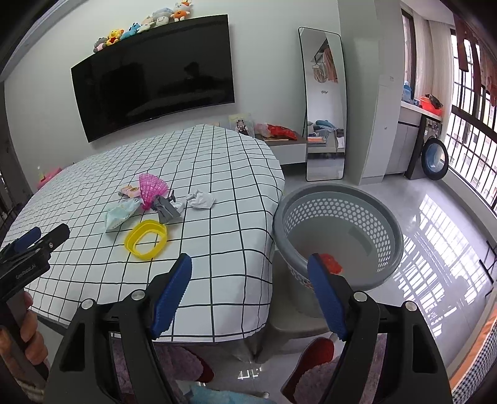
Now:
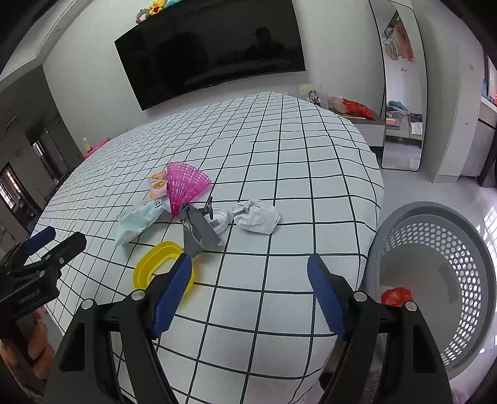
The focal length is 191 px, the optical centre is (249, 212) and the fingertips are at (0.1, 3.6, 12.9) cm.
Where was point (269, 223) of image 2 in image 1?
[208, 201]
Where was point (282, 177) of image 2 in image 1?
[214, 180]
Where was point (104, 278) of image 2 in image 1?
[93, 260]
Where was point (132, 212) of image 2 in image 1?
[118, 206]
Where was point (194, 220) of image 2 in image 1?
[164, 204]
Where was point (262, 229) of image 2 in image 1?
[205, 205]
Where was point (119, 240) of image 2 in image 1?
[108, 226]
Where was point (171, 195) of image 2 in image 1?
[143, 195]
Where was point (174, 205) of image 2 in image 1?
[146, 202]
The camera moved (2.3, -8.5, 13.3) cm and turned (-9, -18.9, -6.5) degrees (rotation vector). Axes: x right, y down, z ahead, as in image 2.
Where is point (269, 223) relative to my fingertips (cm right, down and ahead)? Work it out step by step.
Match in image 1: (208, 201)
Lens distortion: small
With the camera's turn undone = (208, 201) rotated by (9, 18.9, 6.5) degrees = (275, 170)
Shift in y = 170 - 223 = -53 px
Pixels from centre = 170 - 212 = -42 px
Depth = (focal length * move down - pixels from centre * move ahead) / shift = (191 * (-8.5) - (-42) * 13.3) / (-53) = (-1623.5 - (-558.6)) / (-53) = -1064.9 / (-53) = 20.1 cm
Right of the camera = (x - centre x) * depth / focal length = (269 - 249) * 20.1 / 191 = 2.1 cm
Down from the camera = (y - centre y) * depth / focal length = (223 - 212) * 20.1 / 191 = 1.2 cm
Offset = (right, down, depth) - fingertips = (2.1, 1.2, 20.1) - (0.1, 3.6, 12.9) = (2.0, -2.4, 7.2) cm
Between the fingers? no
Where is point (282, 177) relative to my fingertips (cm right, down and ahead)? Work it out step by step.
Match in image 1: (214, 180)
Lens distortion: small
With the camera's turn undone = (214, 180) rotated by (9, 18.9, 6.5) degrees = (283, 148)
Shift in y = 148 - 177 = -29 px
Pixels from centre = 148 - 212 = -64 px
Depth = (focal length * move down - pixels from centre * move ahead) / shift = (191 * (-8.5) - (-64) * 13.3) / (-29) = (-1623.5 - (-851.2)) / (-29) = -772.3 / (-29) = 26.6 cm
Right of the camera = (x - centre x) * depth / focal length = (282 - 249) * 26.6 / 191 = 4.6 cm
Down from the camera = (y - centre y) * depth / focal length = (177 - 212) * 26.6 / 191 = -4.9 cm
Offset = (right, down, depth) - fingertips = (4.6, -4.9, 26.6) - (0.1, 3.6, 12.9) = (4.5, -8.5, 13.7) cm
Between the fingers? no
